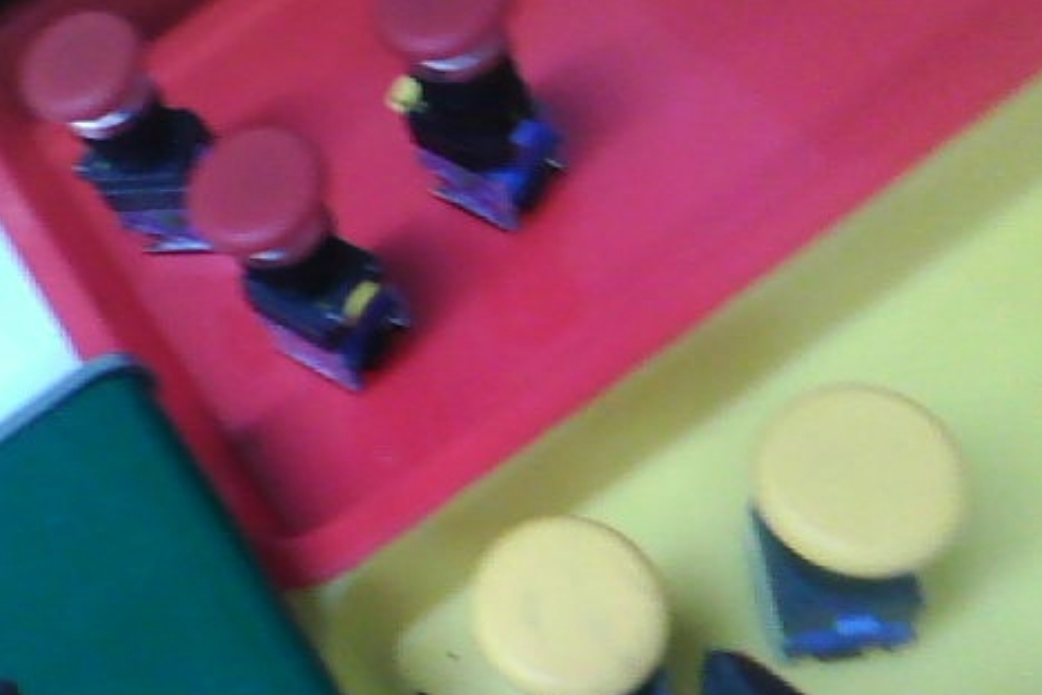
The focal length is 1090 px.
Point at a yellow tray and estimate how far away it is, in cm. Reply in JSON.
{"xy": [931, 295], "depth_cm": 29.1}
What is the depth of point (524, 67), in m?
0.361
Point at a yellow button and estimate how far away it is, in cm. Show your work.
Position in the image: (566, 595)
Endpoints: (473, 612), (666, 612)
Size in pixels = 666 - 473 = 193 px
Actual size ≈ 3.7 cm
Depth = focal length · actual size / size in pixels = 1090 · 3.7 / 193 = 20.9 cm
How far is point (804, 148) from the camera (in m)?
0.320
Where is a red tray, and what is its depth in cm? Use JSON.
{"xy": [740, 90], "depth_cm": 33.4}
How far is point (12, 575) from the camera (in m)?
0.256
